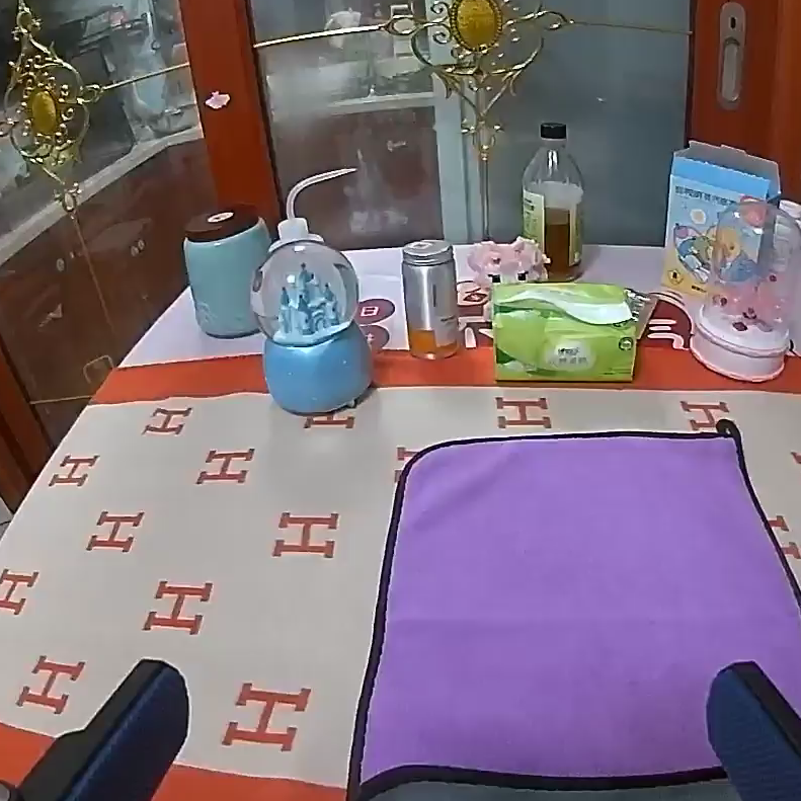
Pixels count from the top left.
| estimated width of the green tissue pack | 14 centimetres. |
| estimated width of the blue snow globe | 8 centimetres. |
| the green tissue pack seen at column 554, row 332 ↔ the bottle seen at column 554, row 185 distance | 25 centimetres. |
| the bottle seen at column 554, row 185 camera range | 67 centimetres. |
